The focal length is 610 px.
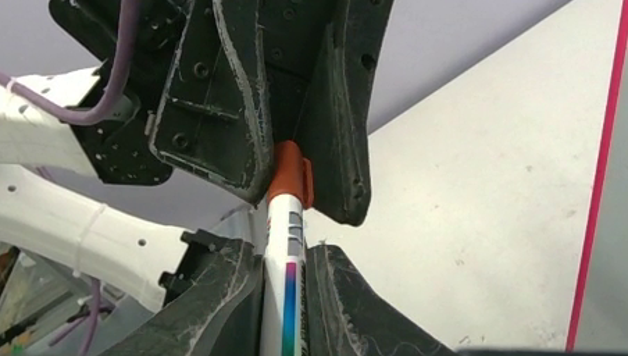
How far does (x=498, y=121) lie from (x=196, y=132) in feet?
1.640

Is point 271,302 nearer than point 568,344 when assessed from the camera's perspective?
Yes

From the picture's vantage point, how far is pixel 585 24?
2.342 ft

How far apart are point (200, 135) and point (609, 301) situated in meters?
0.244

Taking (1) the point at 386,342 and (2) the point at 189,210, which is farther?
(2) the point at 189,210

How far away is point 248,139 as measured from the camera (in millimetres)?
208

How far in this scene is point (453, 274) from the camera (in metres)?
0.550

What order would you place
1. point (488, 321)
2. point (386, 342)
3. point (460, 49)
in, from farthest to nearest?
point (460, 49)
point (488, 321)
point (386, 342)

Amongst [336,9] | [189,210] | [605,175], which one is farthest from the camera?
[189,210]

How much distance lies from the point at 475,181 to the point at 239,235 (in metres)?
0.330

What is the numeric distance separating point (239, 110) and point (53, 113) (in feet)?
0.699

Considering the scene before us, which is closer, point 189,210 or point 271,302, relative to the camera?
point 271,302

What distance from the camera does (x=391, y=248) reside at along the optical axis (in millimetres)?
624

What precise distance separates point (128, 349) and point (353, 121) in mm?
157

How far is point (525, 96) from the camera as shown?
2.222ft

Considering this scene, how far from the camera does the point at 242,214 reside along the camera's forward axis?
83.4cm

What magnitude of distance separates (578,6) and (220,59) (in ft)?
2.106

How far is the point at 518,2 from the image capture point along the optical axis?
776mm

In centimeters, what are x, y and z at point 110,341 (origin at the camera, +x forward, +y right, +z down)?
(78.5, -26.8, 21.5)

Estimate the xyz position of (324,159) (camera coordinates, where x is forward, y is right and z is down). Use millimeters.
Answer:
(227, 4, -7)

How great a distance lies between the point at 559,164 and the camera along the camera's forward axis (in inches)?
22.62

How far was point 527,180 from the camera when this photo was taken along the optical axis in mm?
582

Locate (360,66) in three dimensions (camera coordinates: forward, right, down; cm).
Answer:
(24.8, 1.9, -4.6)
